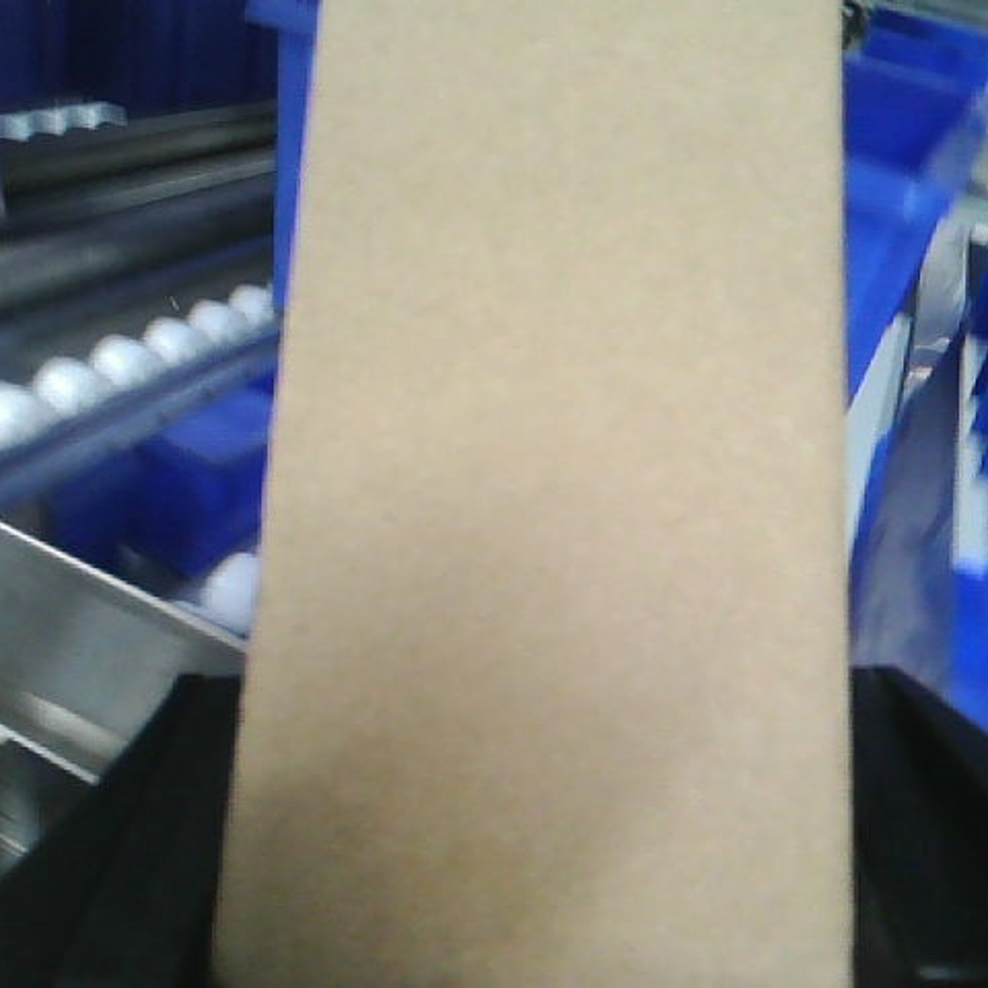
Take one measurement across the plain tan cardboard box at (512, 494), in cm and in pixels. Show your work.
True span: about 5.1 cm
Edges: (266, 494), (842, 494)
Span in the image = 842 - 266 = 576 px
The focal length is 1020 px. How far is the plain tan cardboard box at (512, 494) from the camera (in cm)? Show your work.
Distance = focal length * true span / span in the image = 1020 * 5.1 / 576 = 9.0 cm
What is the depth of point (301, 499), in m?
0.090
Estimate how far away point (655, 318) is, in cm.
9.0
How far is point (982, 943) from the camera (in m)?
0.077
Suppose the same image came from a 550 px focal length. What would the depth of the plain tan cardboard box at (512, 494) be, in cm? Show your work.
Distance = focal length * true span / span in the image = 550 * 5.1 / 576 = 4.9 cm
